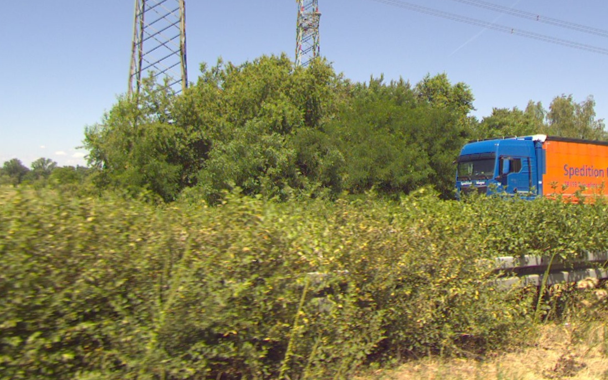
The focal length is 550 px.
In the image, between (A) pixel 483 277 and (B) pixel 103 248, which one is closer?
(B) pixel 103 248

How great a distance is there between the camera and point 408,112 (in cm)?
3684

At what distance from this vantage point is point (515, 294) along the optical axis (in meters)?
5.17

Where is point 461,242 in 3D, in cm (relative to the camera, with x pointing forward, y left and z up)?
(461, -135, -43)

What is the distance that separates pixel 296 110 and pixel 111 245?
2860 centimetres

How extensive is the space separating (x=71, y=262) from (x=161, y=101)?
27349 mm

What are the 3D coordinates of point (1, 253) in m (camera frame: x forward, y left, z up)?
(2.98, 1.59, -0.32)

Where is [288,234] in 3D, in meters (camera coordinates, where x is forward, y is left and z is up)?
(4.26, 0.12, -0.33)

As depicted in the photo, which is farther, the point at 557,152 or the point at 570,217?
the point at 557,152

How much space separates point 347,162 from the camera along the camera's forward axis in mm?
31246

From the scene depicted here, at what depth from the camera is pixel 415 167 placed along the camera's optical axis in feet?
112

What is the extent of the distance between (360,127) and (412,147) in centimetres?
350

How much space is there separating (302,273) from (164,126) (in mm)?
26626

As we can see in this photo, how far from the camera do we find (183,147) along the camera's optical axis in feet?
97.8

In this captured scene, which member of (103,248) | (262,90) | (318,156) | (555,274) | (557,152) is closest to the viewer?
(103,248)

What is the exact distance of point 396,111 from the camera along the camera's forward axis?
40496mm

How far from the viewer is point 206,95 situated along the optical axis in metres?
30.3

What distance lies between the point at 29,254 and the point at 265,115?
29.3m

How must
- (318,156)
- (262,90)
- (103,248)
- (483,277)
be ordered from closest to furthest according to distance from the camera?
1. (103,248)
2. (483,277)
3. (318,156)
4. (262,90)

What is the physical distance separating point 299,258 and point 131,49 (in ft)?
140

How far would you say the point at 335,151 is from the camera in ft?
94.6

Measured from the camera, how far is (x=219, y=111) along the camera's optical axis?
33.2m
